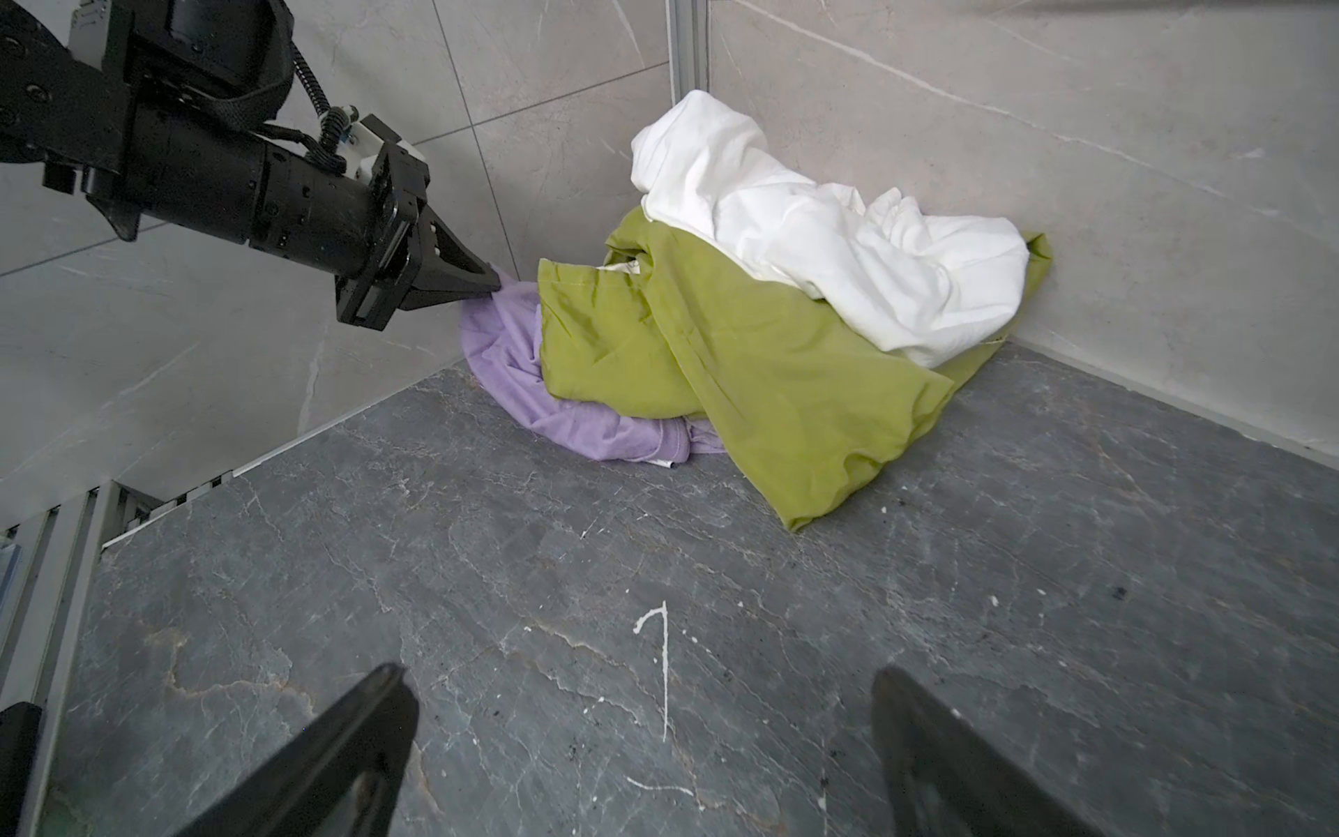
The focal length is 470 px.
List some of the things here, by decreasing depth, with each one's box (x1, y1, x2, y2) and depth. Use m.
- white cloth: [632, 91, 1029, 368], 0.358 m
- olive green cloth: [538, 208, 1013, 530], 0.305 m

